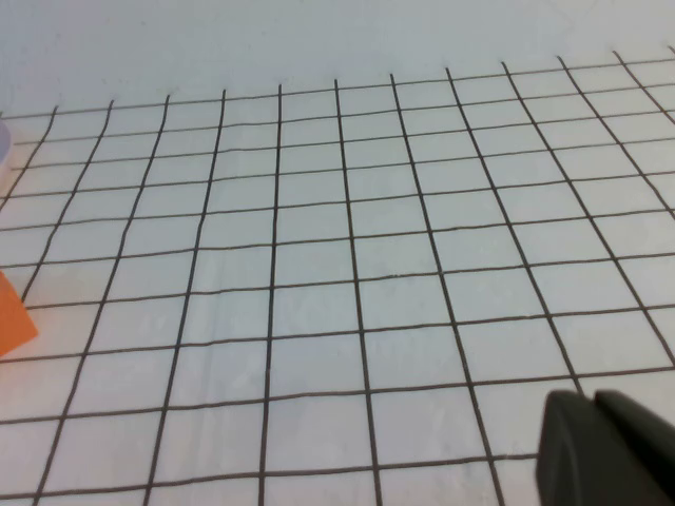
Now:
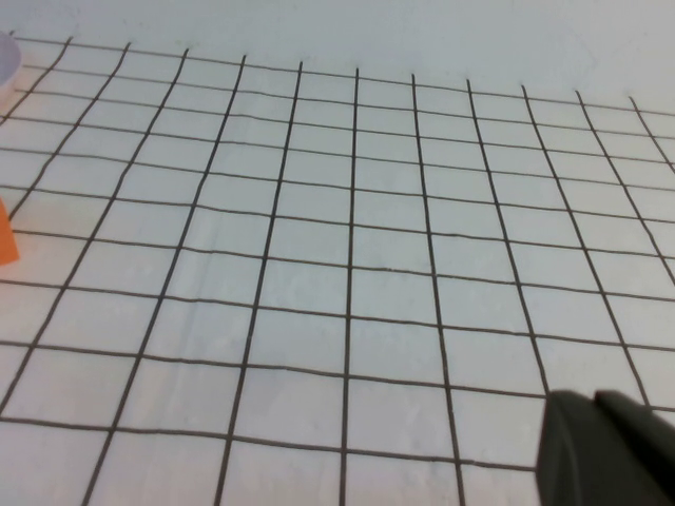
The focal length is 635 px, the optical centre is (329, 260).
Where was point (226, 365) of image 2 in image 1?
[249, 402]
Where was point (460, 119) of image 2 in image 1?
[445, 110]
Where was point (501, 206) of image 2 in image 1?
[498, 189]
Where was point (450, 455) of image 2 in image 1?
[482, 454]
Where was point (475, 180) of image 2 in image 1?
[468, 168]
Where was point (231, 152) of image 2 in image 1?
[225, 188]
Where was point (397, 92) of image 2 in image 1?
[378, 95]
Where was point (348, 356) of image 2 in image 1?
[367, 371]
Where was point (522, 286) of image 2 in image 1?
[531, 267]
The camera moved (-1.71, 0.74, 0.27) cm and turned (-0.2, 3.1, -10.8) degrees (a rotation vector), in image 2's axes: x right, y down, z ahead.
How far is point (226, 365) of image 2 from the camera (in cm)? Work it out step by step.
Match in image 1: (249, 402)
Lens distortion: small
With the camera's turn undone = (249, 402) rotated by (0.2, -3.1, 10.8) degrees = (189, 380)
Parallax in x = 189 − 226 = -37 px
Pixels from centre = 189 − 329 = -140 px
Depth = (focal length × move right − pixels from centre × move ahead) ÷ parallax = (635 × (-1.71) − (-140) × 0.27) ÷ (-37) = (-1085.85 − (-37.8)) ÷ (-37) = -1048.05 ÷ (-37) = 28.3 cm
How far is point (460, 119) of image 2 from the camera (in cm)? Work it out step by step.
Match in image 1: (445, 110)
Lens distortion: small
With the camera's turn undone = (445, 110) rotated by (0.2, -3.1, 10.8) degrees = (436, 130)
Parallax in x = 436 − 460 = -24 px
Pixels from centre = 436 − 329 = 107 px
Depth = (focal length × move right − pixels from centre × move ahead) ÷ parallax = (635 × (-1.71) − 107 × 0.27) ÷ (-24) = (-1085.85 − 28.89) ÷ (-24) = -1114.74 ÷ (-24) = 46.4 cm
